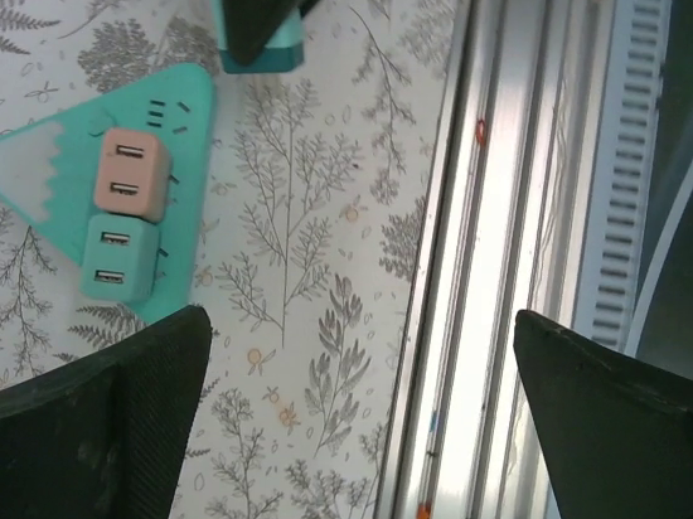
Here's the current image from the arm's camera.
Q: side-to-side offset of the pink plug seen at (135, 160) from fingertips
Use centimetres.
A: Left by 10.7cm.
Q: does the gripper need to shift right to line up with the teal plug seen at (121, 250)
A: No.
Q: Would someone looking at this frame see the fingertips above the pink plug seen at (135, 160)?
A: No.
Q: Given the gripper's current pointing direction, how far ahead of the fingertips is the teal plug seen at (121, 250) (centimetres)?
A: Roughly 6.7cm.
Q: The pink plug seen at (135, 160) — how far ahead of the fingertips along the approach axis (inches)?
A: Roughly 4.0in.
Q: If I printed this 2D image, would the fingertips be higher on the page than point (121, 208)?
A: No.
